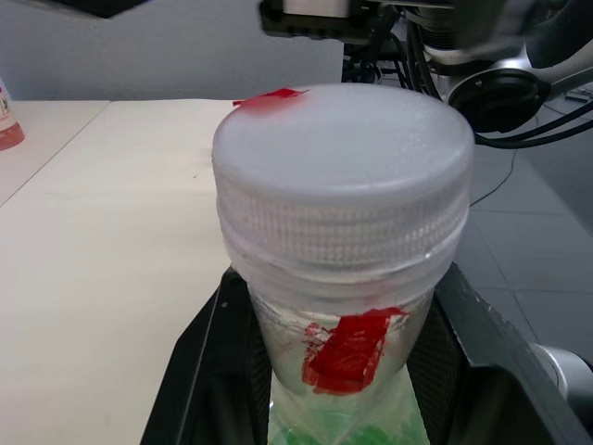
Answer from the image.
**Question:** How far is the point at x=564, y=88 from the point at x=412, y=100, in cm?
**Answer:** 26.7 cm.

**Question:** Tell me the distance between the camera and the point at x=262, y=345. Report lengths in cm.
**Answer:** 6.7 cm.

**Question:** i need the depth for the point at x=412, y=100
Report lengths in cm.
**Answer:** 6.7 cm.

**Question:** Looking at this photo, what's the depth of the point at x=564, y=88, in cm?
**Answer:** 25.8 cm.

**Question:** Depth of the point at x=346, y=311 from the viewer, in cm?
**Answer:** 5.6 cm.

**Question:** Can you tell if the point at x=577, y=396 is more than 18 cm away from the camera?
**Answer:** Yes.

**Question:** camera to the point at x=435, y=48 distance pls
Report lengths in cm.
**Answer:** 25.2 cm.

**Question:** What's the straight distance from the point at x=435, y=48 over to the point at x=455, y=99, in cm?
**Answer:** 4.2 cm.

